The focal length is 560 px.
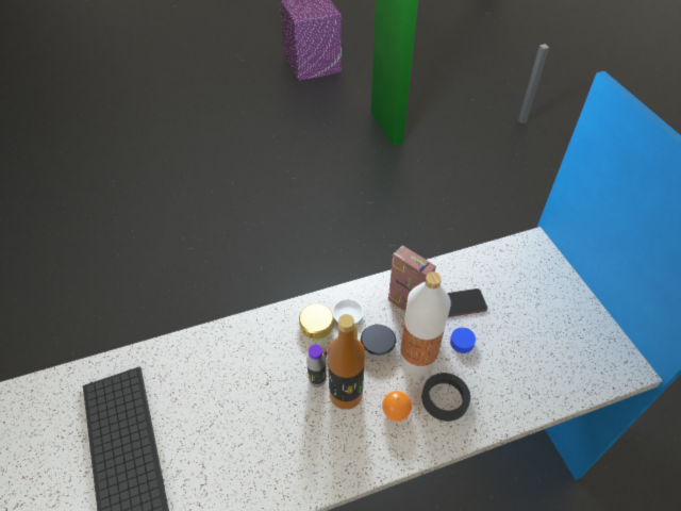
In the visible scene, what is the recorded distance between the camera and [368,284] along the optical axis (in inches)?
57.88

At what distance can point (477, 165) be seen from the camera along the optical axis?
274.7cm

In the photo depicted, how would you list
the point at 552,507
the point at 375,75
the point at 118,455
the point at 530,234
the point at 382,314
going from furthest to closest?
the point at 375,75 → the point at 552,507 → the point at 530,234 → the point at 382,314 → the point at 118,455

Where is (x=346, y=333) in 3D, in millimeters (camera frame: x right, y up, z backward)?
(11, -146, -1050)

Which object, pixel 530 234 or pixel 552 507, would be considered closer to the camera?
pixel 530 234

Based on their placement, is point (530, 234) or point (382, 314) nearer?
point (382, 314)

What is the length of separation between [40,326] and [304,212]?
1.17 m

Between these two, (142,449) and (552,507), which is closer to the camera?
(142,449)

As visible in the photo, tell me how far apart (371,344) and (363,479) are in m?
0.30

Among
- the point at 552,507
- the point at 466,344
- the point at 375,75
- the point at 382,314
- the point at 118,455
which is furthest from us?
the point at 375,75

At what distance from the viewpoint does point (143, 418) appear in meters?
1.22

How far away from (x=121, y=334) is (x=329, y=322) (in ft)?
3.72

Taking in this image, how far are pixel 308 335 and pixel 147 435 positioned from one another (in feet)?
1.37

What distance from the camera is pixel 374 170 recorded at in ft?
8.95

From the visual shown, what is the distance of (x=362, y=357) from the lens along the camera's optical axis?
1.11 m

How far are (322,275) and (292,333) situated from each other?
0.95m

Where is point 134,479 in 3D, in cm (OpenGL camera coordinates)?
(-41.8, -45.4, -113.7)

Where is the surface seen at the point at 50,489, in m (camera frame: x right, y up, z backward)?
(-0.591, -0.476, -1.142)

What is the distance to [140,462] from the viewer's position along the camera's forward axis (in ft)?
3.80

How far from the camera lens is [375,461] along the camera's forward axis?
117.4 cm

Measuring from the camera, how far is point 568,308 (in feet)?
4.66

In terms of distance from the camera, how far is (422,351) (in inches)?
48.13

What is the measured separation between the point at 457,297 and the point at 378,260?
0.95 metres
